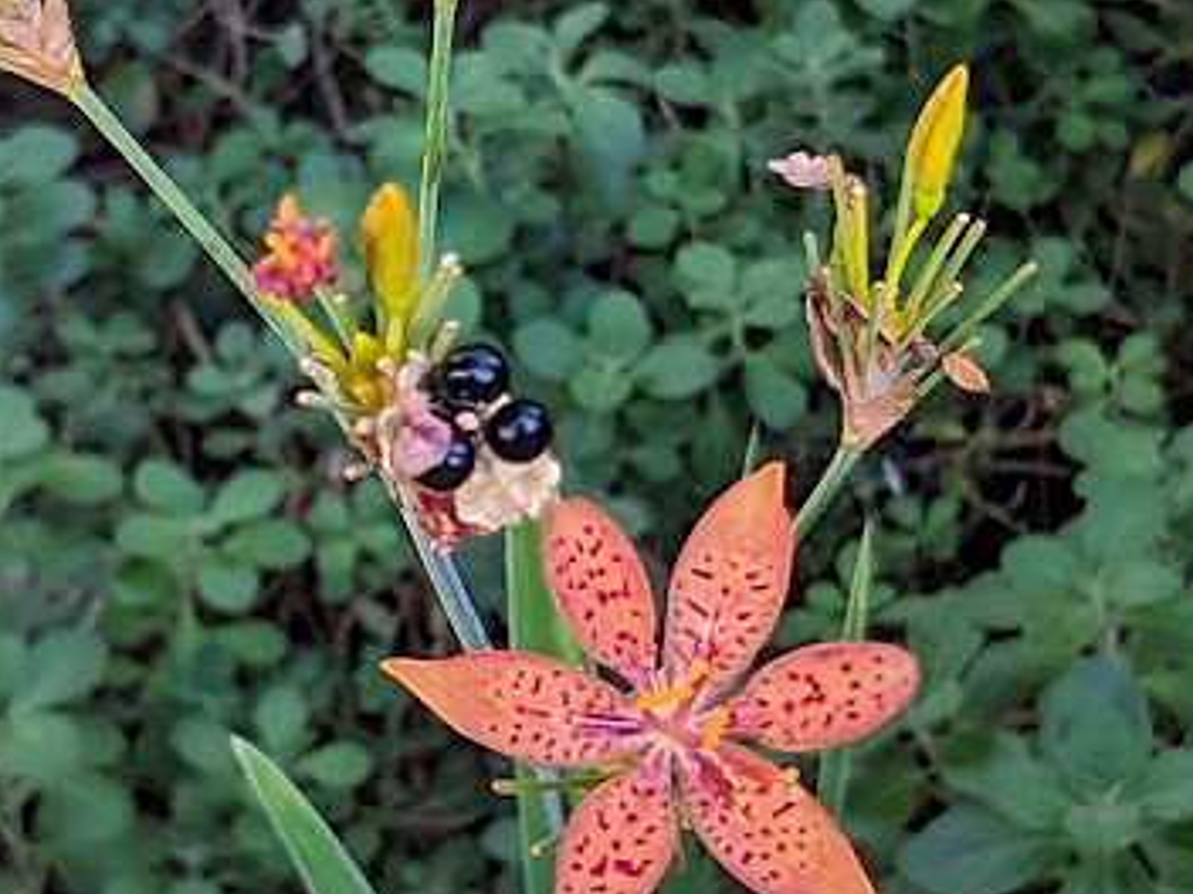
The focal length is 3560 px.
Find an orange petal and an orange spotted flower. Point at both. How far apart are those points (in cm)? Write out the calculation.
Orange petal: at (523, 706), depth ≈ 33.8 cm
Orange spotted flower: at (679, 712), depth ≈ 34.1 cm
Offset across the image ≈ 1.5 cm
Depth offset = 34.1 - 33.8 = 0.3 cm
Total distance = √(offset across the image² + depth offset²) = √(1.5² + 0.3²) = 1.5 cm
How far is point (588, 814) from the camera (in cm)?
33.2
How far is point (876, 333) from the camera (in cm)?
33.3
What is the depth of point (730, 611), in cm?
34.4
